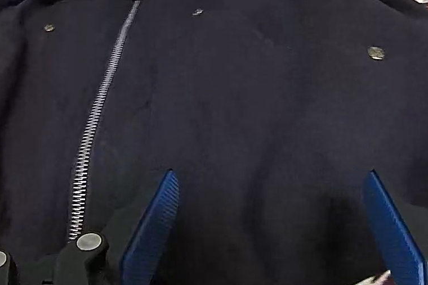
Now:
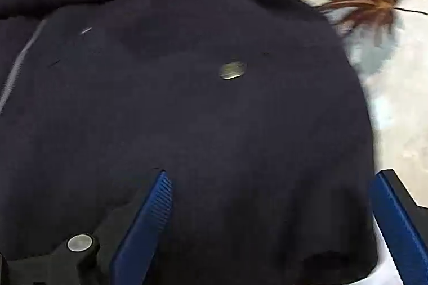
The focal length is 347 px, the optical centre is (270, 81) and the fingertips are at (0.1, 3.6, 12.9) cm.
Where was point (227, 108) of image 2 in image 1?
[379, 89]
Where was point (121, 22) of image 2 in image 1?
[234, 8]
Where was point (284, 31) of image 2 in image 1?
[413, 26]
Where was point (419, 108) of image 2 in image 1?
out of view
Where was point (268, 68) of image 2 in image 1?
[410, 55]
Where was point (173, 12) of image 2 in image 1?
[288, 3]
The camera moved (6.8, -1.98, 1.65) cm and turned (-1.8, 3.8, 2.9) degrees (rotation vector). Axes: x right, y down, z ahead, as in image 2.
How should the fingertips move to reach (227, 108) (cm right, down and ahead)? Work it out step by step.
In image 1: (379, 89)
Lens distortion: small
Corrected for the turn = (379, 89) rotated by (1.8, -3.8, -2.9) degrees = (354, 73)
Disparity in x = 354 - 227 = 127 px
Pixels from centre = 354 - 270 = 84 px
Depth = (focal length × move right - pixels from centre × move ahead) / disparity = (347 × 6.8 - 84 × 1.65) / 127 = (2359.6 - 138.6) / 127 = 2221 / 127 = 17.5 cm
Right of the camera = (x - centre x) × depth / focal length = (227 - 270) × 17.5 / 347 = -2.2 cm
Down from the camera = (y - centre y) × depth / focal length = (108 - 81) × 17.5 / 347 = 1.4 cm
From the fingertips = (right, down, depth) - fingertips = (-2.2, 1.4, 17.5) - (0.1, 3.6, 12.9) = (-2.3, -2.2, 4.6) cm
Between the fingers? no
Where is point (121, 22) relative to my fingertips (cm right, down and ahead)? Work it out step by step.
In image 1: (234, 8)
Lens distortion: too large to triangulate
Estimated depth ≈ 24.9 cm
Right of the camera ≈ -11.6 cm
Down from the camera ≈ -4.6 cm
From the fingertips = (right, down, depth) - fingertips = (-11.6, -4.6, 24.9) - (0.1, 3.6, 12.9) = (-11.7, -8.2, 12.0) cm
Between the fingers? no
